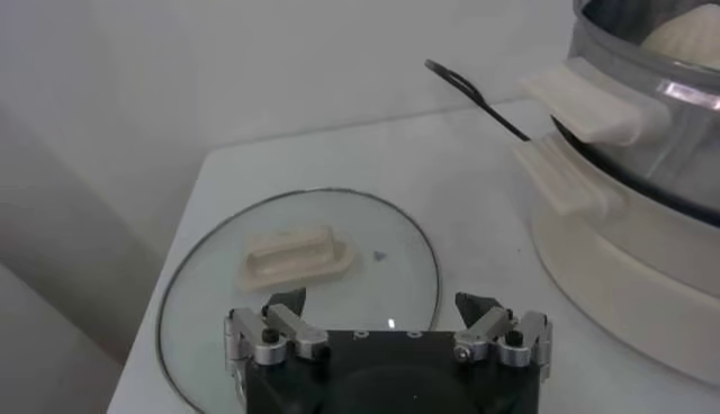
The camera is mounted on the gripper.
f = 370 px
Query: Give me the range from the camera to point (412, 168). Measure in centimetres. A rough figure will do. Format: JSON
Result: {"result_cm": 49}
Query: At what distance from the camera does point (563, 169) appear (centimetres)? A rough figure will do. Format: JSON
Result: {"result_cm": 27}
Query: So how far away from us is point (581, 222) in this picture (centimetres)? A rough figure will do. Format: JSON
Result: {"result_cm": 28}
